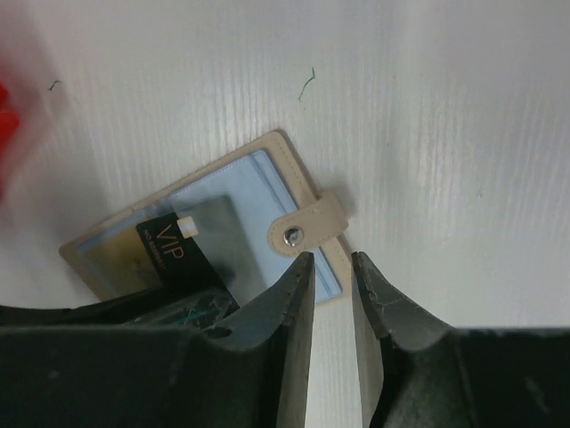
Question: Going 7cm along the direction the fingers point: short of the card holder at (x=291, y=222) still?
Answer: no

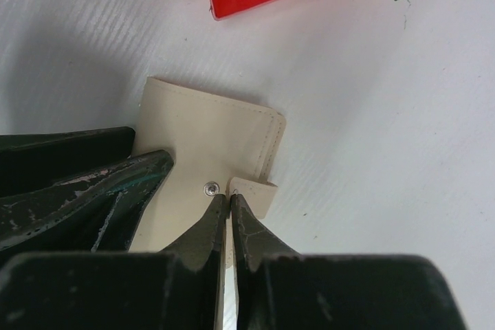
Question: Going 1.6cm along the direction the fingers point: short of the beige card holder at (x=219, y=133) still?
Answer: yes

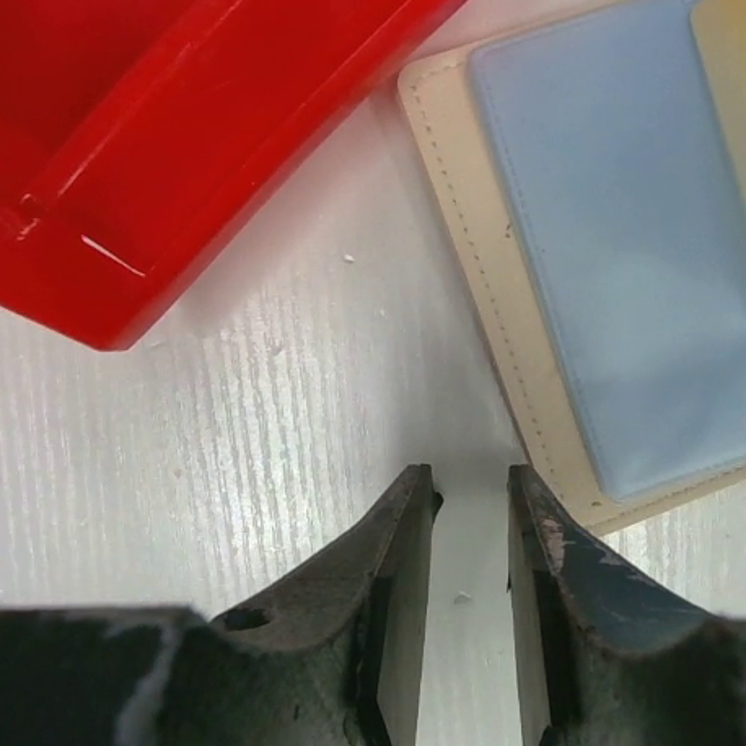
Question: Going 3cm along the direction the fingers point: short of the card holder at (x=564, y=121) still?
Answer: yes

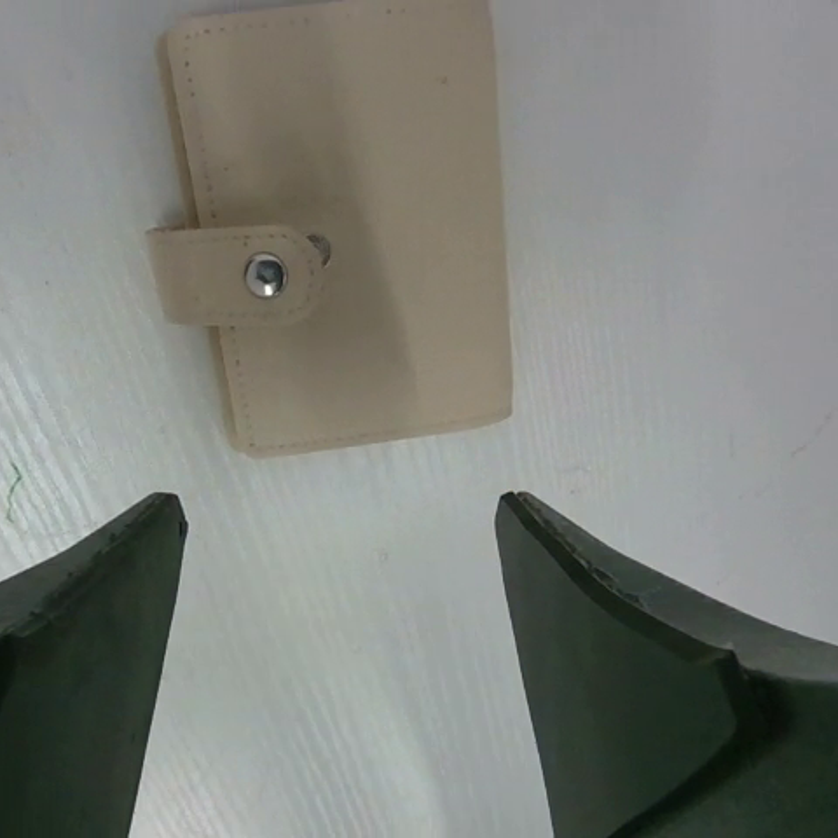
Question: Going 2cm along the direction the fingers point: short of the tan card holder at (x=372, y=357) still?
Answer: yes

